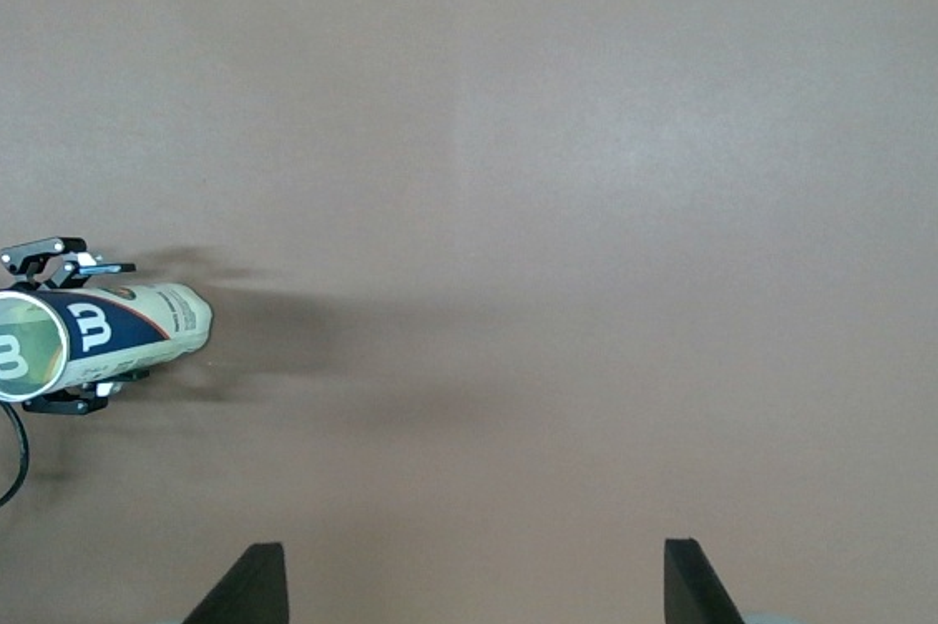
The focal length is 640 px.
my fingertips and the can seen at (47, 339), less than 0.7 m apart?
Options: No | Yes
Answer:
Yes
